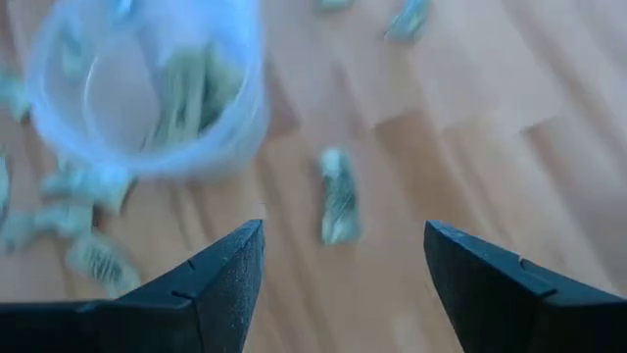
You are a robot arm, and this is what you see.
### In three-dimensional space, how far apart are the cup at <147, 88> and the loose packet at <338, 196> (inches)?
Looks like 6.4 in.

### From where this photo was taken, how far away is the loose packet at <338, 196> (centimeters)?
It's roughly 20.8 cm from the lens.

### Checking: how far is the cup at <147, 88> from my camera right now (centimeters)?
23.3 cm.

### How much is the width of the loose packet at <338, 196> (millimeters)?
20 mm, roughly.

